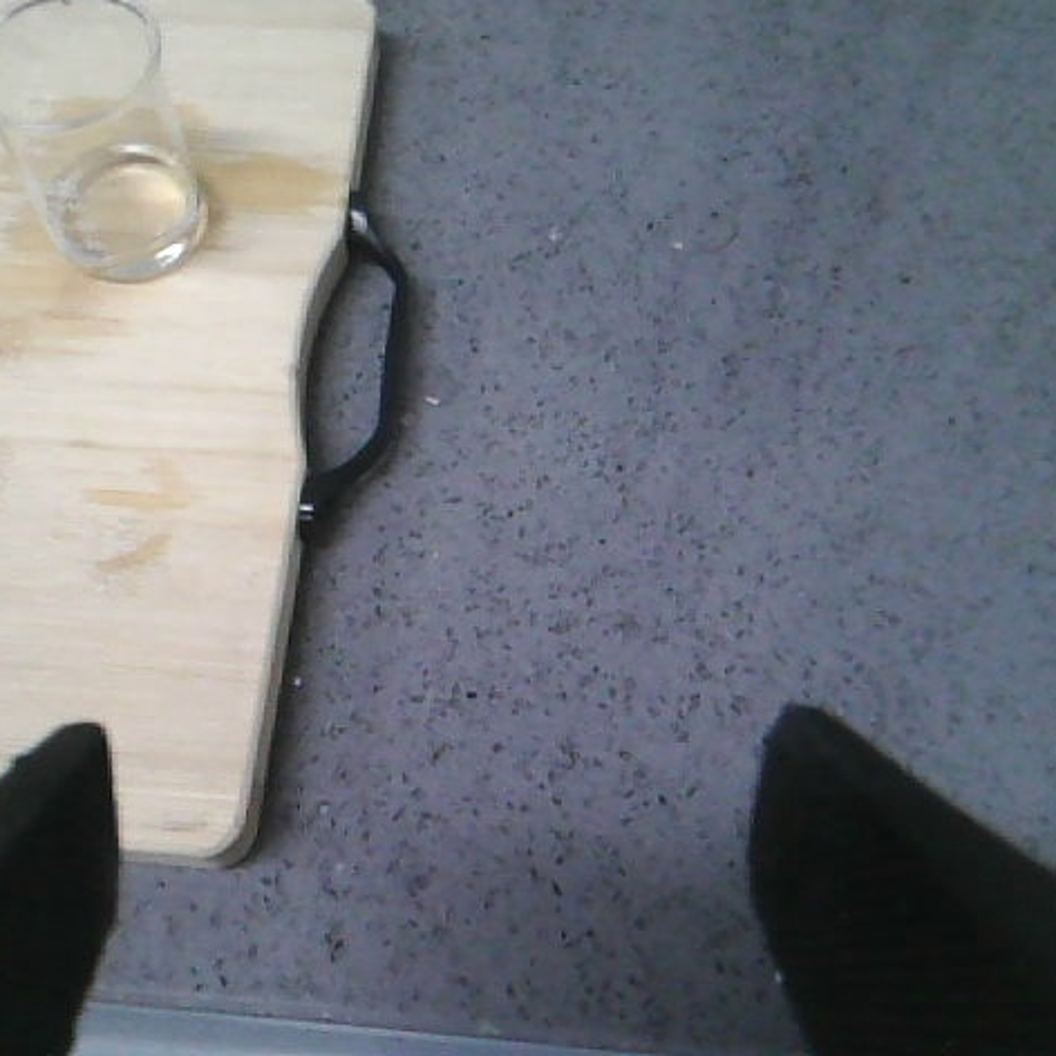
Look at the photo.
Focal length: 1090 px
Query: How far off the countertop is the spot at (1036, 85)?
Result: It's 0.000 m up.
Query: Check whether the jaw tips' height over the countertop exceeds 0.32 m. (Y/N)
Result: N.
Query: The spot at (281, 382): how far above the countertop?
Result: Its height is 0.018 m.
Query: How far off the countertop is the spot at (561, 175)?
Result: It's 0.000 m up.
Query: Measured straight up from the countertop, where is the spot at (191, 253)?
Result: Its height is 0.017 m.
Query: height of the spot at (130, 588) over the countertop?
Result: It's 0.019 m up.
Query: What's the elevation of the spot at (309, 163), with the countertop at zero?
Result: It's 0.017 m up.
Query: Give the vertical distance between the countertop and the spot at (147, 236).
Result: Its height is 0.026 m.
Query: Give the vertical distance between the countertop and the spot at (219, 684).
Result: It's 0.019 m up.
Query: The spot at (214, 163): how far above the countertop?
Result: Its height is 0.017 m.
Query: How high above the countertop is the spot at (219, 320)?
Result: Its height is 0.017 m.
